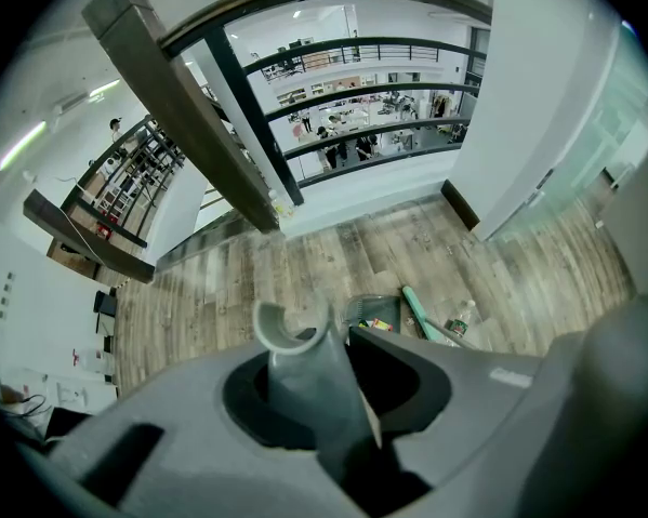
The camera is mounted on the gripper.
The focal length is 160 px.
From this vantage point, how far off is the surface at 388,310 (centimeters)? ~69.8 cm
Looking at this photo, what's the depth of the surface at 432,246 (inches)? ~30.2 in
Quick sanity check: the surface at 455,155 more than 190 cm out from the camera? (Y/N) N
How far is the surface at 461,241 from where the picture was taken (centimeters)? ~73.4 cm
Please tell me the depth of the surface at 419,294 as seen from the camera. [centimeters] ~69.6 cm
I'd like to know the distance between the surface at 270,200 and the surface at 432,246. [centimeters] ~88.5 cm
